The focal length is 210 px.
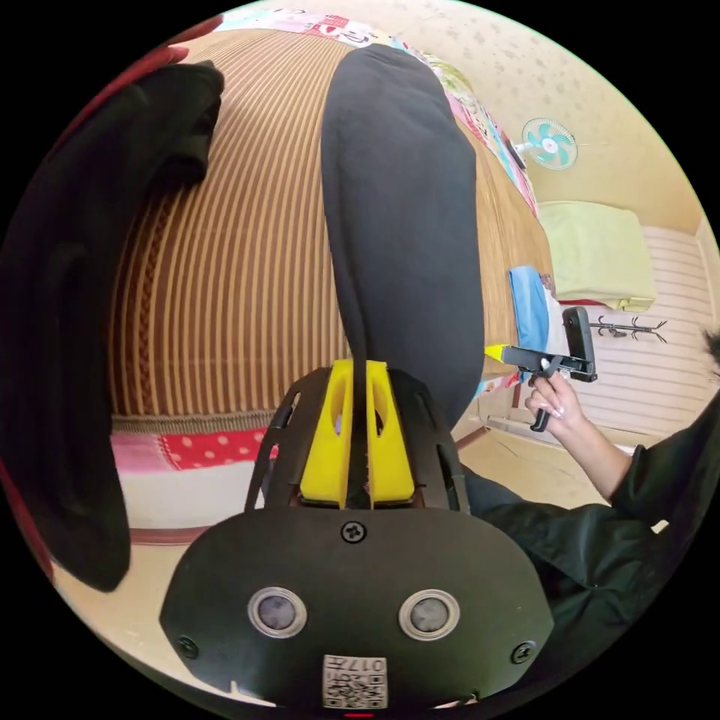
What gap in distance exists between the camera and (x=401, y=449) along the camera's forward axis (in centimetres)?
7.5

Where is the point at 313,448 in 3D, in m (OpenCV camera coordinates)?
(-0.019, 0.030, 0.074)

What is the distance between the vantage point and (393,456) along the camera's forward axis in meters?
0.07

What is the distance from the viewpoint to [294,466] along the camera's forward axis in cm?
6.7

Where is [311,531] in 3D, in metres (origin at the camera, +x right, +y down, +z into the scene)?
(-0.014, 0.044, 0.045)

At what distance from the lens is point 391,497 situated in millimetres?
61

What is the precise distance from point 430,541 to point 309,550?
0.03 meters

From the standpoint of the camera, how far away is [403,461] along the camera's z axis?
0.07 metres

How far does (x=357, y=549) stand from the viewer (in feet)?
0.14

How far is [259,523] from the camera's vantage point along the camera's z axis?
0.148ft

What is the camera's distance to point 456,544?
4.1 centimetres

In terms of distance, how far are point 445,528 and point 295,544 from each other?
4.0 cm
